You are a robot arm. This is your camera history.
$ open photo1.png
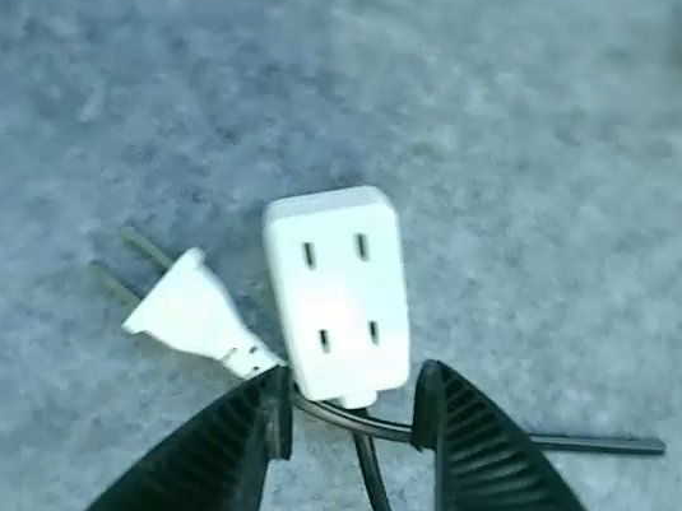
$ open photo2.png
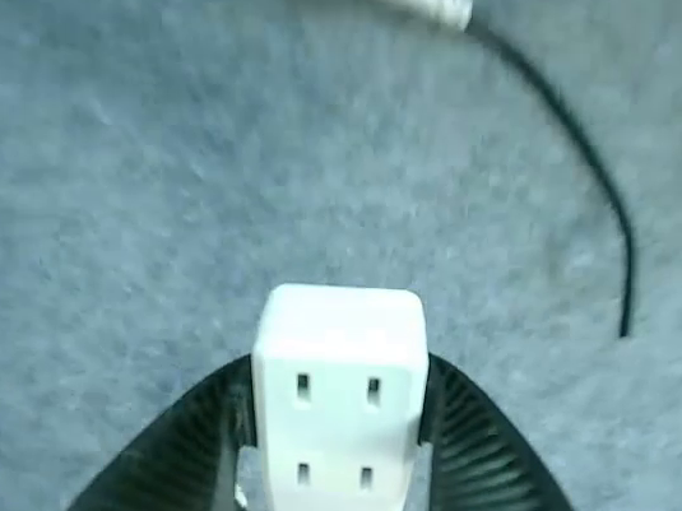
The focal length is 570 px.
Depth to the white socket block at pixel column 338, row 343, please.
0.103 m.
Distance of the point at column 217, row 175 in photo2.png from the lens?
0.189 m.
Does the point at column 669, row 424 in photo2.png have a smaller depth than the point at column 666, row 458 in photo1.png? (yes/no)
No.
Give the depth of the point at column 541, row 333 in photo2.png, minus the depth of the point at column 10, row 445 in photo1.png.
0.060 m.
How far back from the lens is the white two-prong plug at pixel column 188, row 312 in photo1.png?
0.136 m.
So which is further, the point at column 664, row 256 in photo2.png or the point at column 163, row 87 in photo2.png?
The point at column 664, row 256 in photo2.png.
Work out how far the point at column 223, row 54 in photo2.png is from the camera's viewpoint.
0.179 m.
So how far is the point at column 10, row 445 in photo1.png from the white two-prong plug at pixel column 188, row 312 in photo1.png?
0.068 m.
